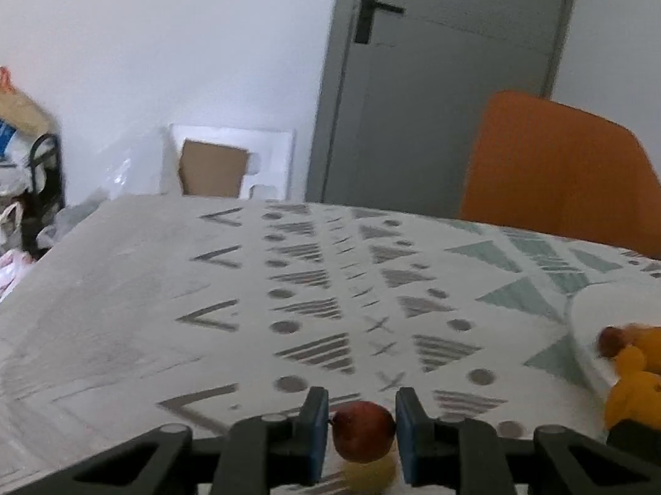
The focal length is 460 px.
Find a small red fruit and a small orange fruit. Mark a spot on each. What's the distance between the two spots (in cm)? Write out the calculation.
Small red fruit: pixel (363, 427), depth ≈ 12.9 cm
Small orange fruit: pixel (632, 361), depth ≈ 30.9 cm
Offset across the image ≈ 20.5 cm
Depth offset = 30.9 - 12.9 = 18.0 cm
Straight-line distance = sqrt(offset across the image^2 + depth offset^2) = sqrt(20.5^2 + 18.0^2) = 27.3 cm
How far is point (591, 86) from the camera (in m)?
1.384
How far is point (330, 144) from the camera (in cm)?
164.0
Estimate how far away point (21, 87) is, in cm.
129.2
